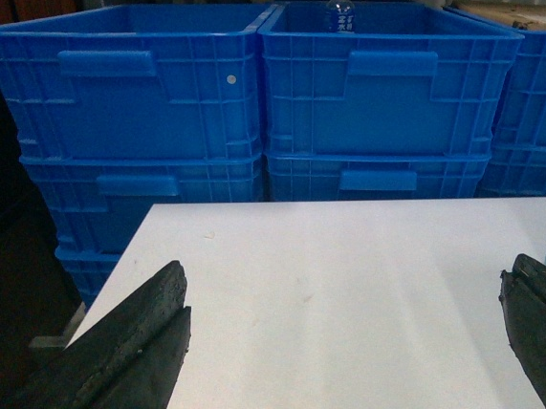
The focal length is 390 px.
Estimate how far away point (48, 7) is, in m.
0.79
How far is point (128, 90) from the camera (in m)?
0.45
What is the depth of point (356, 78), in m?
0.47
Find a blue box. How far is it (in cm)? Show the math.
Location: (406, 86)
Opposite edges: (267, 78), (503, 78)
Apparent size = 503 - 267 = 236 px
Physical size ≈ 29.5 cm
Depth = focal length · physical size / apparent size = 390 · 29.5 / 236 = 48.8 cm
